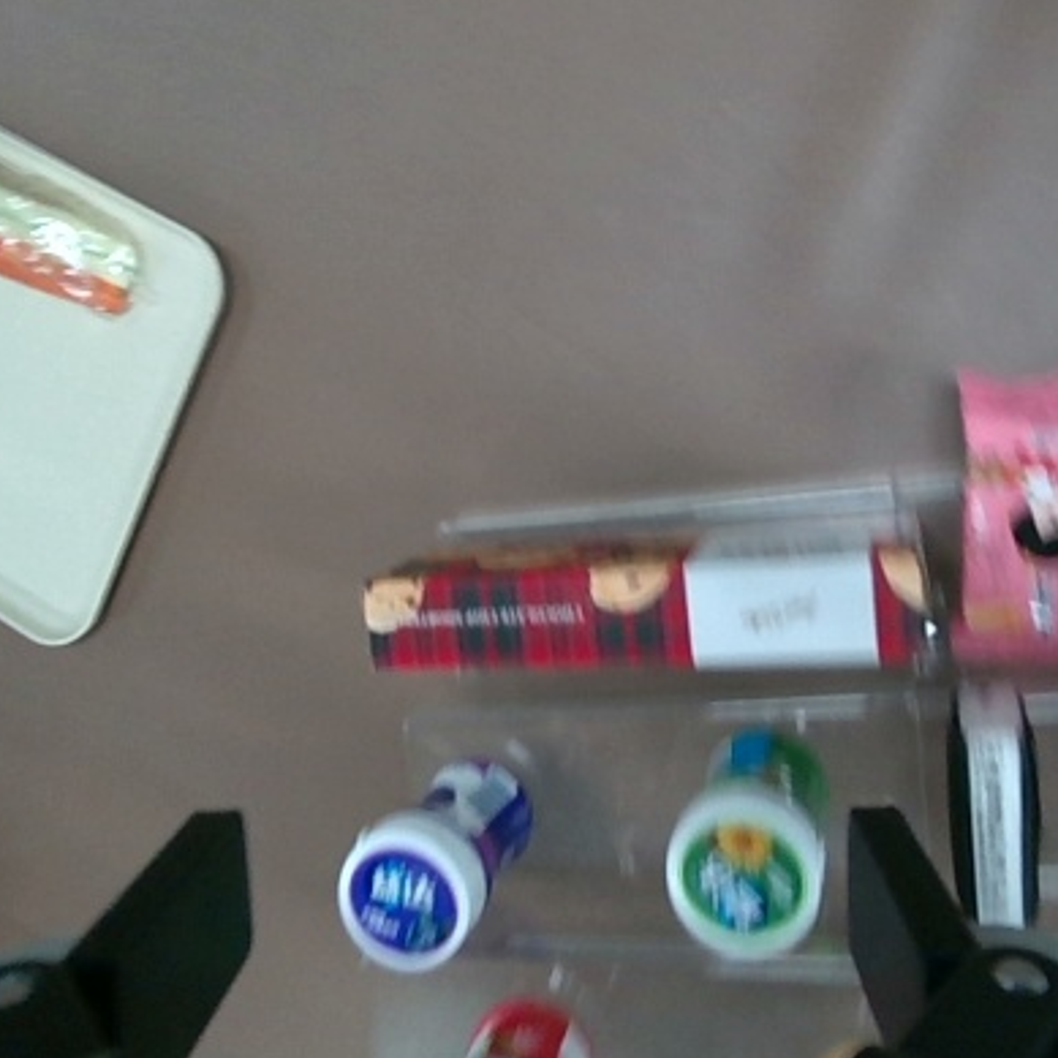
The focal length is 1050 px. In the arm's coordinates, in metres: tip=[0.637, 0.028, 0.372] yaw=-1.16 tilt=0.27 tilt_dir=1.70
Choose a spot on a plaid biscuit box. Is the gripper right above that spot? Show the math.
Plaid biscuit box: at (765, 594)
Spot straight below the gripper: (778, 557)
Error right in the image ≈ -0.005 m
Error up in the image ≈ -0.013 m
Image right, in the arm's axes = (cos(yaw), sin(yaw)) = (cos(-1.16), sin(-1.16)) = (0.399, -0.917)
Image up, in the arm's axes = (-sin(yaw), cos(yaw)) = (0.917, 0.399)
Move = error right · image right + error up · image up = -0.005 · (0.399, -0.917) + (-0.013) · (0.917, 0.399) = (-0.014, -0.001) m
Target = tip + move = (0.637, 0.028) + (-0.014, -0.001) = (0.623, 0.027) m
Length of the move = √((-0.014)² + (-0.001)²) = 0.014 m
Lined up (within 0.02 m)? 0.014 < 0.02, so yes
